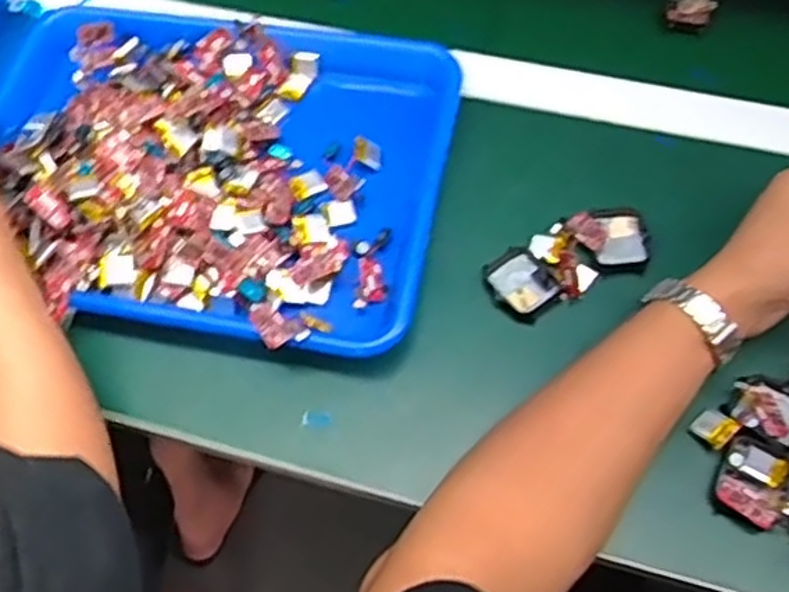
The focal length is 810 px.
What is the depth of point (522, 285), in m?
0.520
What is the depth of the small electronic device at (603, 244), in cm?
53.5
